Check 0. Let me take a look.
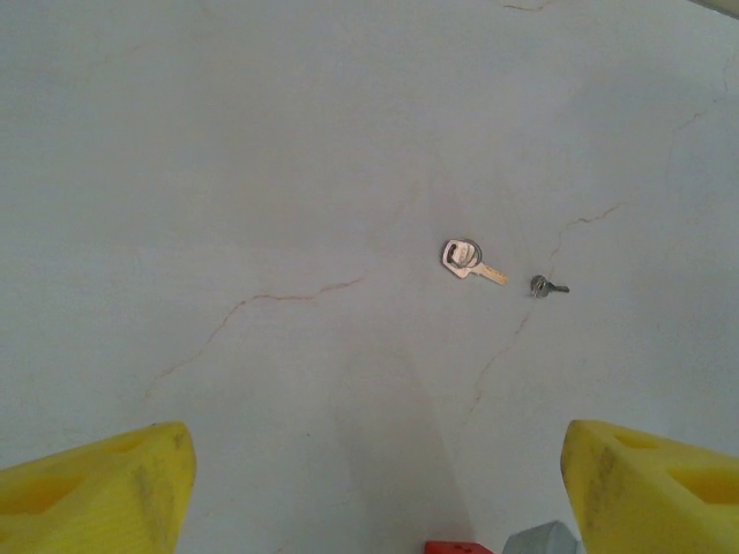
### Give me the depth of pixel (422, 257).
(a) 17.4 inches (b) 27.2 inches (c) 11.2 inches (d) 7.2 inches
c

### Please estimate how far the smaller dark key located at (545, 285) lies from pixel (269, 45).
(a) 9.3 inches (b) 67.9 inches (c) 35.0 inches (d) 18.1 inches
a

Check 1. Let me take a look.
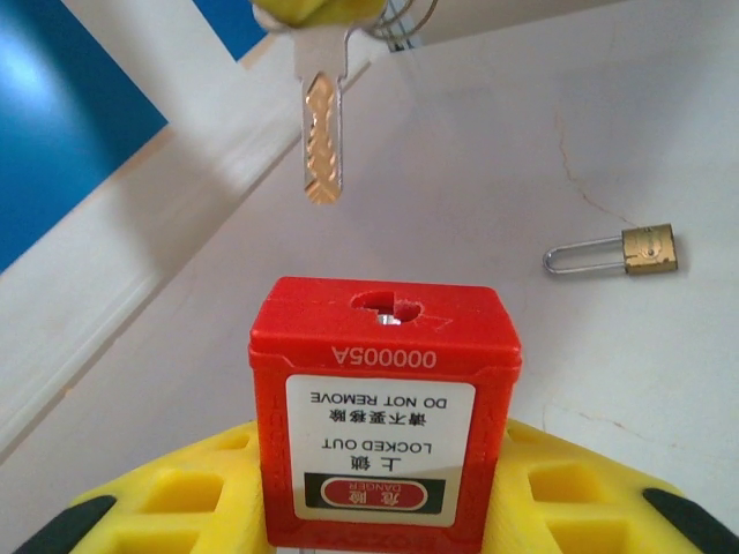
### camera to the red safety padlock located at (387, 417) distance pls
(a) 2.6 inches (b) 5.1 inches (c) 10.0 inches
a

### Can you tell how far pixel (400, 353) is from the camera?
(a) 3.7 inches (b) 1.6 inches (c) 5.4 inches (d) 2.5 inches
d

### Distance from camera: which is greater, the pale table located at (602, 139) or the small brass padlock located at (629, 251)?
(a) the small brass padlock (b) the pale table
b

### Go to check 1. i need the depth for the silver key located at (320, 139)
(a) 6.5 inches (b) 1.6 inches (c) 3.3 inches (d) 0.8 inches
c

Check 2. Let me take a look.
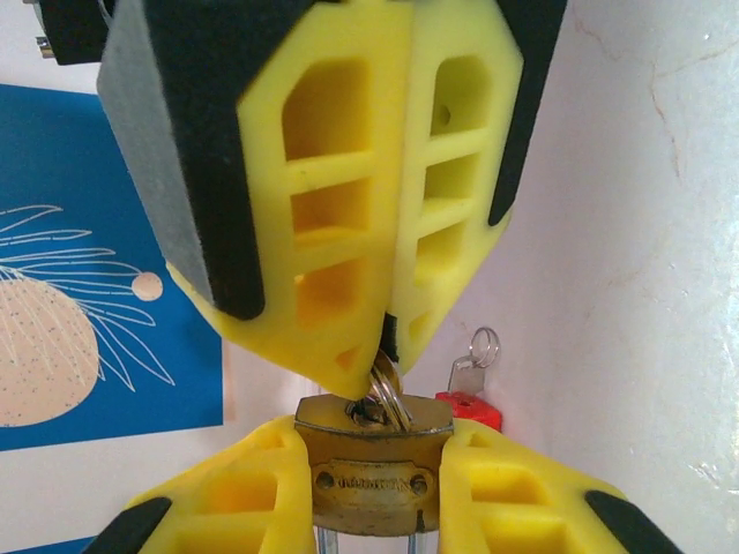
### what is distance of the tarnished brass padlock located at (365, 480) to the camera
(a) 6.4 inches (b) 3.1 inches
b

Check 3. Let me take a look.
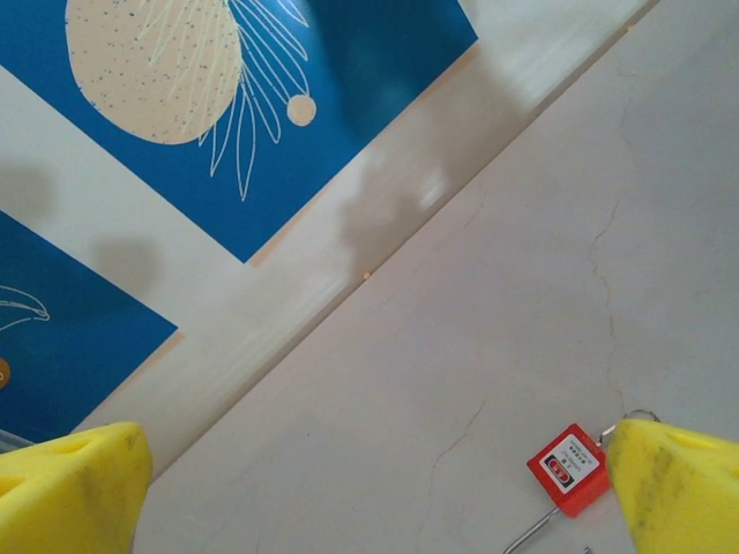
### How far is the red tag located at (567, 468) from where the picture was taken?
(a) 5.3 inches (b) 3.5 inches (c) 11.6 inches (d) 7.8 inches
c

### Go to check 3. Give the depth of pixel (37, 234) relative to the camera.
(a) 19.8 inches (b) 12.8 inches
a

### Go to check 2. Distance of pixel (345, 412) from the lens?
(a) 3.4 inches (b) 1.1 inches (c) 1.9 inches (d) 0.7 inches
a

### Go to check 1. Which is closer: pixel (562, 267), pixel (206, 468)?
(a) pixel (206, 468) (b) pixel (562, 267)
a

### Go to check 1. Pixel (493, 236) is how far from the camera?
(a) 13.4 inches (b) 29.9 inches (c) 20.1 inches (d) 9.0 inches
a

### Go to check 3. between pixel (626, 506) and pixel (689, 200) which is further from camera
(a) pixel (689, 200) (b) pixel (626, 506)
a

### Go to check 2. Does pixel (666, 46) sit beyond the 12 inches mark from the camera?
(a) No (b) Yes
a

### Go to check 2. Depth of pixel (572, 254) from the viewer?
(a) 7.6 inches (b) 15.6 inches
a

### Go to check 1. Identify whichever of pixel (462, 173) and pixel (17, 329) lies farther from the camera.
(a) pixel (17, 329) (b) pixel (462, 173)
a

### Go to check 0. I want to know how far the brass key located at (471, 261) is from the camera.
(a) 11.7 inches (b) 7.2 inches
a

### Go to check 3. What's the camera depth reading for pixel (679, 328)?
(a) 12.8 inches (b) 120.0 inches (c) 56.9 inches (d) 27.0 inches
a

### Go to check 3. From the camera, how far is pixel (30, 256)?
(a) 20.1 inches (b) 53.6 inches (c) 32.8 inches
a

